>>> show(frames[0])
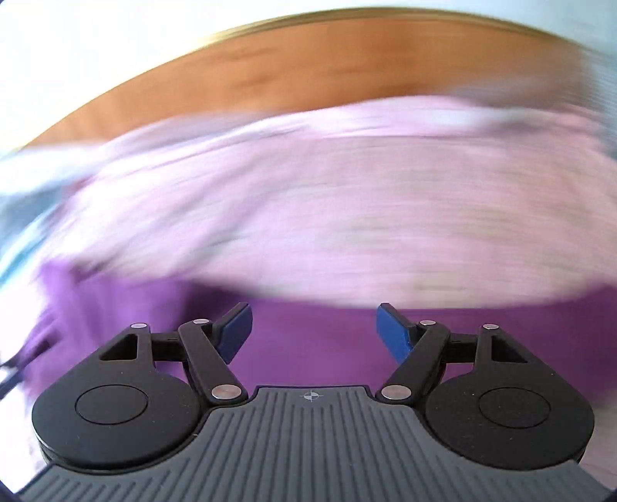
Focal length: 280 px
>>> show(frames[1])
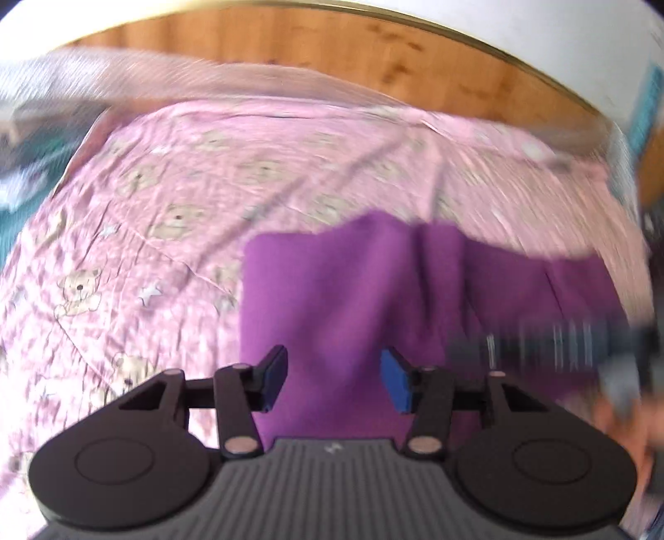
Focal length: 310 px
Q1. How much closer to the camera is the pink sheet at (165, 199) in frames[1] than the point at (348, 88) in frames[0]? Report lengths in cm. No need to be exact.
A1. 17 cm

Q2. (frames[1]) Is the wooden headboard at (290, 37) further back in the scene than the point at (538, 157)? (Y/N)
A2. N

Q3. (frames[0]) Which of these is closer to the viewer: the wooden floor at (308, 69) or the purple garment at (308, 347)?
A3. the purple garment

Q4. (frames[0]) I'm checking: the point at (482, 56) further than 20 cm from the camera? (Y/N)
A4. Y

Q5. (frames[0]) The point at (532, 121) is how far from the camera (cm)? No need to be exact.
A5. 43 cm

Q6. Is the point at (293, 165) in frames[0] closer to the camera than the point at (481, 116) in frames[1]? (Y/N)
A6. Y

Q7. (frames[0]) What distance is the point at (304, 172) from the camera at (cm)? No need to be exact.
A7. 41 cm

